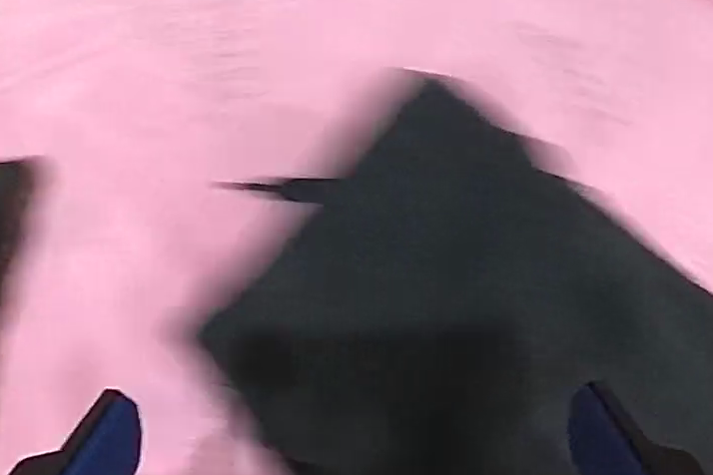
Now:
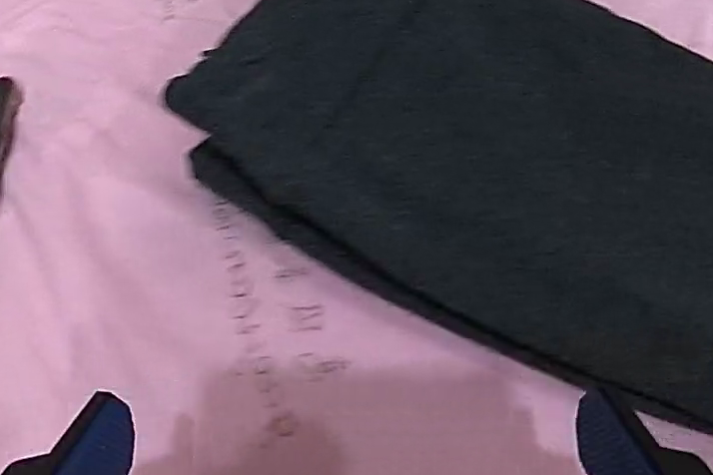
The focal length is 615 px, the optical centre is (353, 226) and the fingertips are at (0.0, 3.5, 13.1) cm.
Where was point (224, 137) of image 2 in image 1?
[240, 374]
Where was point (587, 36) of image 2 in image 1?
[639, 281]
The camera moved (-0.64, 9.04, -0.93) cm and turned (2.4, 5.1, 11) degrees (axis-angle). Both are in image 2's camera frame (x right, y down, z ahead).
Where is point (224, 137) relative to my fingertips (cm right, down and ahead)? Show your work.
Same point in image 1: (240, 374)
Lens distortion: small
Without the rotation = (240, 374) rotated by (-2.4, -5.1, -11) degrees = (215, 429)
Disparity in y = 429 - 137 = 292 px
Pixels from centre = 429 - 226 = 203 px
Depth = (focal length * move down - pixels from centre * move ahead) / disparity = (615 * 9.04 - 203 * (-0.93)) / 292 = (5559.6 - (-188.79)) / 292 = 5748.39 / 292 = 19.7 cm
Right of the camera = (x - centre x) * depth / focal length = (224 - 353) * 19.7 / 615 = -4.1 cm
Down from the camera = (y - centre y) * depth / focal length = (137 - 226) * 19.7 / 615 = -2.9 cm
From the fingertips = (right, down, depth) - fingertips = (-4.1, -2.9, 19.7) - (0.0, 3.5, 13.1) = (-4.1, -6.4, 6.6) cm
Between the fingers? no
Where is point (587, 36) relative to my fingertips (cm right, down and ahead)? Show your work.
Same point in image 1: (639, 281)
Lens distortion: too large to triangulate
Depth: about 23.5 cm
Right of the camera: about 9.8 cm
Down from the camera: about -8.0 cm
From the fingertips = (right, down, depth) - fingertips = (9.8, -8.0, 23.5) - (0.0, 3.5, 13.1) = (9.8, -11.5, 10.4) cm
Between the fingers? no
